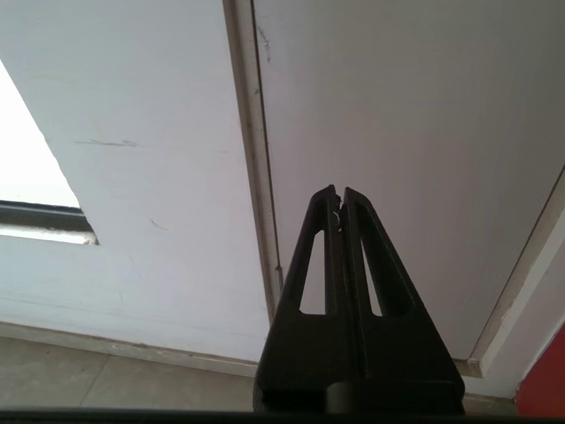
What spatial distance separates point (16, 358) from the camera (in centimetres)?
134.6

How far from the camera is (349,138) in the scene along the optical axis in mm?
648

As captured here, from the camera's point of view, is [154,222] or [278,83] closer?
[278,83]

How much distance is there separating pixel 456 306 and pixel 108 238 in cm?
82.5

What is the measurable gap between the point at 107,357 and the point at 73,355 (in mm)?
121

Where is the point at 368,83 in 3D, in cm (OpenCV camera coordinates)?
(13.2, -19.5, 58.2)

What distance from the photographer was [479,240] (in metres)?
0.72

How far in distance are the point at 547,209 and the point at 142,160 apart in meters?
0.74

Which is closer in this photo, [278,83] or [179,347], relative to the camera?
[278,83]

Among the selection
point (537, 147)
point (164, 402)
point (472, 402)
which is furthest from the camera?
point (164, 402)

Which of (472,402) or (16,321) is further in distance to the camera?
(16,321)

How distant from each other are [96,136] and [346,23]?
48.9cm

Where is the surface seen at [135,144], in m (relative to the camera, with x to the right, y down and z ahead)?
(-0.266, -0.123, 0.721)

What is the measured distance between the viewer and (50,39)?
62.4 cm

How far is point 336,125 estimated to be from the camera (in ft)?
2.10

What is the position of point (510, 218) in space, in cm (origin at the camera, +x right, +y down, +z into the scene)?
(42.1, 1.2, 68.0)

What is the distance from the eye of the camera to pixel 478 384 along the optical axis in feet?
3.28

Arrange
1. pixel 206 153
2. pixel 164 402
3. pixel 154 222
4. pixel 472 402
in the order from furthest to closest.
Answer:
pixel 164 402
pixel 472 402
pixel 154 222
pixel 206 153

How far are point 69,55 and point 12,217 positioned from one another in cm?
59.3

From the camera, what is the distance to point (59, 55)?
25.13 inches

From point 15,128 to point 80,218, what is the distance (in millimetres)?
241

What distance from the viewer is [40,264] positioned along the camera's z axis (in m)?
1.07

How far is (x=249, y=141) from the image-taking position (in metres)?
0.68
